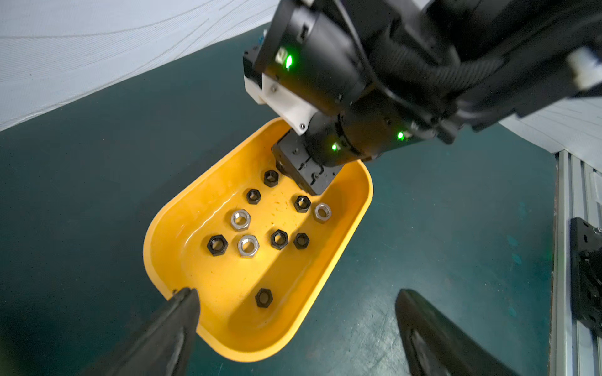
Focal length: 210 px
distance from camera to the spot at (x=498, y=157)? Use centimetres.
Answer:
It's about 44.3 cm away.
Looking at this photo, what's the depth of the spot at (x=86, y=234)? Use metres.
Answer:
I'd estimate 0.236 m.
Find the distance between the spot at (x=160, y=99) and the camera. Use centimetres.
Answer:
Depth: 34.2 cm.
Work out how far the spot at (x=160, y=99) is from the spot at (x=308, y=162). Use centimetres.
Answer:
Somewhere around 29.0 cm.
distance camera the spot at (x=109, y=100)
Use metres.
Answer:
Depth: 0.322 m.
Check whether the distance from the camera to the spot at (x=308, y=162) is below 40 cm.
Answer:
Yep.
